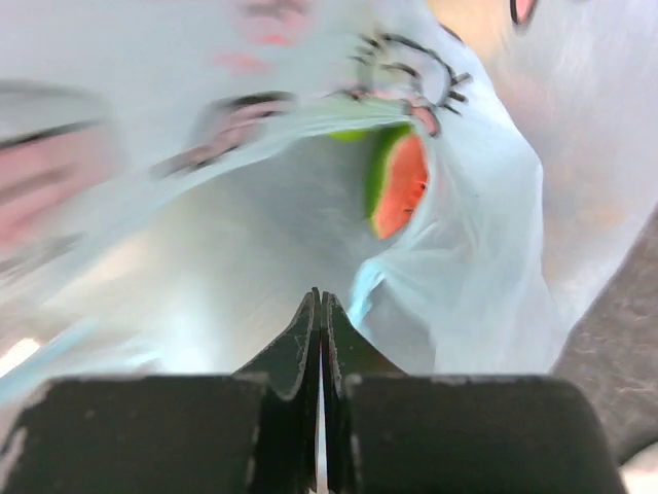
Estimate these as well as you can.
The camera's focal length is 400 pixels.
(1) What's the z-distance of the spot at pixel <564, 362> from the camera? Answer in a sentence.
Solution: The distance between the lens and the spot at pixel <564, 362> is 316 millimetres.
(2) How far off is the spot at pixel <510, 431> from whoever took this picture? Answer in a sentence.
Solution: The distance between the lens and the spot at pixel <510, 431> is 32 millimetres.
(3) Pick the nearer of the spot at pixel <322, 357> and the spot at pixel <379, 133>. Answer in a sentence.
Solution: From the camera's viewpoint, the closer of the spot at pixel <322, 357> and the spot at pixel <379, 133> is the spot at pixel <322, 357>.
(4) Checking: how far is the spot at pixel <622, 295> from my camera right now? Answer in a sentence.
Solution: The depth of the spot at pixel <622, 295> is 309 millimetres.
